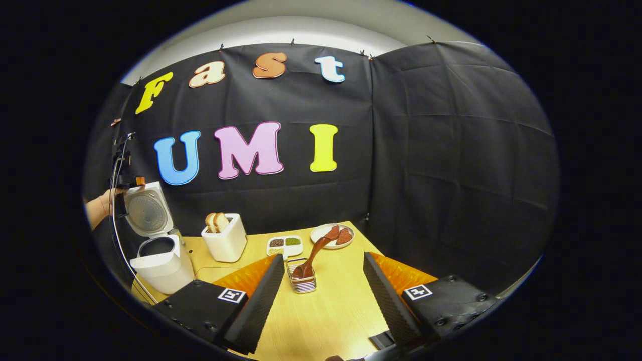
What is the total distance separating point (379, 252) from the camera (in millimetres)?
565

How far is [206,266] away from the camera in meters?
0.462

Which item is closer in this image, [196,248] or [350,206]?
[196,248]

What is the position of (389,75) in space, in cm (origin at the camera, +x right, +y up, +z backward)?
(46.5, 83.7, -77.7)

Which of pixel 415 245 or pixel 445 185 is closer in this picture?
pixel 445 185

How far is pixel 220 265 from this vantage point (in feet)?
1.613

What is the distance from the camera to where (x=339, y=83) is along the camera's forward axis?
0.849m

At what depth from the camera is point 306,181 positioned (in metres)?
0.902

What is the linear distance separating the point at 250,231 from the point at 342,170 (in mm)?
697

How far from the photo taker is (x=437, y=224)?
2.214 feet

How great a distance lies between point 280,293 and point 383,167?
0.947 m

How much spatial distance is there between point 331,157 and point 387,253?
85.2 centimetres

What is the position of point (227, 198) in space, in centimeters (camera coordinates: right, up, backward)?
(-51.5, -9.3, -78.2)

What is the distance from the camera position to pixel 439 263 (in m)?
0.626

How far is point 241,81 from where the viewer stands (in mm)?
659

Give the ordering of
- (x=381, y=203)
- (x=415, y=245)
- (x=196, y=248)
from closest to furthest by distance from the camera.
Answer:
(x=196, y=248) → (x=415, y=245) → (x=381, y=203)

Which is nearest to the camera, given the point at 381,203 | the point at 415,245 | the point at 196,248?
the point at 196,248

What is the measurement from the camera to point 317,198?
945 mm

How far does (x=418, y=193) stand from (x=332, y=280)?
681 mm

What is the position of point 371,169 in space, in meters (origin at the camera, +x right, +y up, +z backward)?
(0.341, 0.112, -1.036)

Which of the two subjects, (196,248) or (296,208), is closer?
(196,248)

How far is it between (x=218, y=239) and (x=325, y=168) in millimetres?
694

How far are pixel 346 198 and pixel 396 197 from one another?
0.318m
